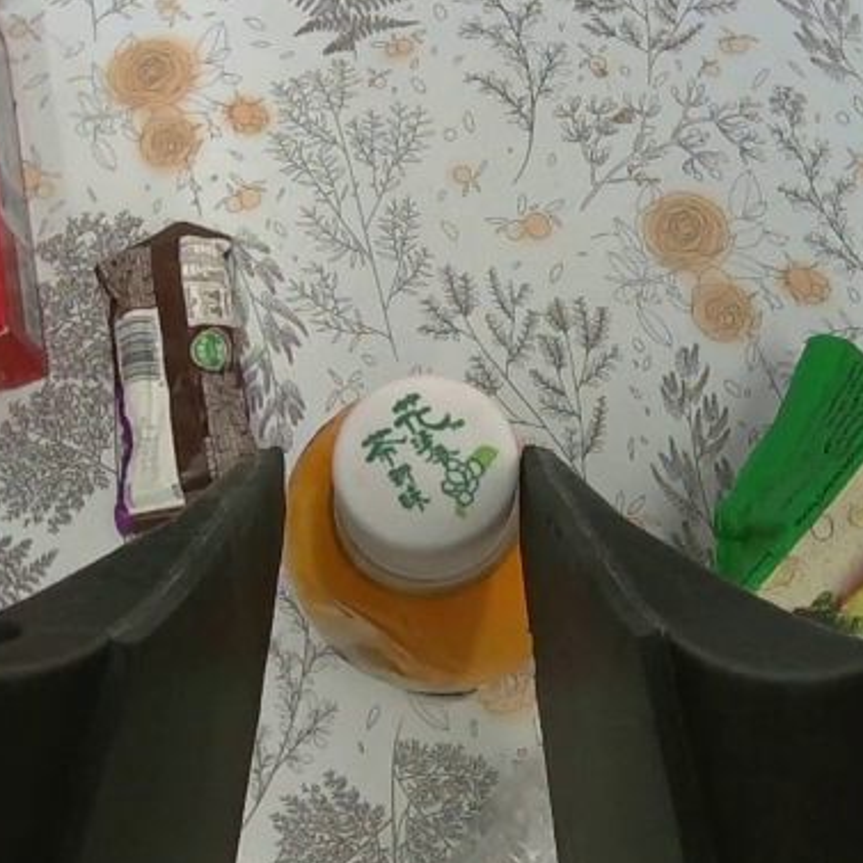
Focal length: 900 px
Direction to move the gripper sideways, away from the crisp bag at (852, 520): left.
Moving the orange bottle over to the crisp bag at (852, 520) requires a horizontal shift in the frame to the right.
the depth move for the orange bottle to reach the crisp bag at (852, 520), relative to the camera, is farther
